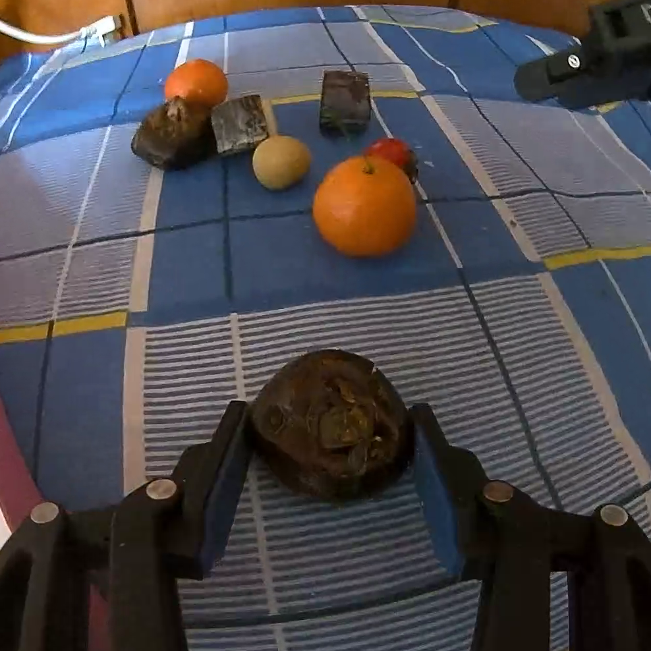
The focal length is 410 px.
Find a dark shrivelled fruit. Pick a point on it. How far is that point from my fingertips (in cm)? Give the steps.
Where the fingertips would meet: pixel (327, 412), depth ≈ 13.1 cm
Dark shrivelled fruit: pixel (331, 424), depth ≈ 10.0 cm
Forward = object depth − fingertip depth = 10.0 − 13.1 = -3.1 cm
Right of the fingertips ≈ 0.1 cm
Down from the fingertips ≈ -0.5 cm
Total distance = √(forward² + right² + down²) = √((-3.1)² + 0.1² + (-0.5)²) = 3.1 cm
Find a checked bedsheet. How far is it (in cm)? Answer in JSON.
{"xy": [561, 347], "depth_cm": 14.4}
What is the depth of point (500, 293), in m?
0.16
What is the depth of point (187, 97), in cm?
20.5
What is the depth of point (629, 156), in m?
0.24
